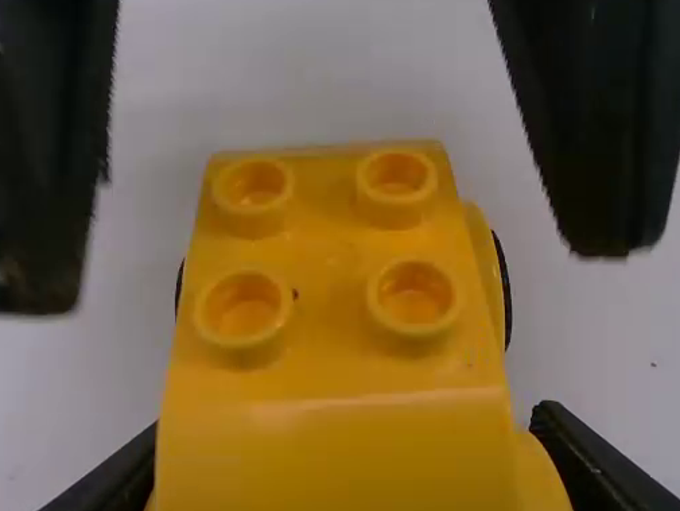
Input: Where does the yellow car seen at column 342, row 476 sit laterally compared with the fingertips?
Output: 2 millimeters to the left
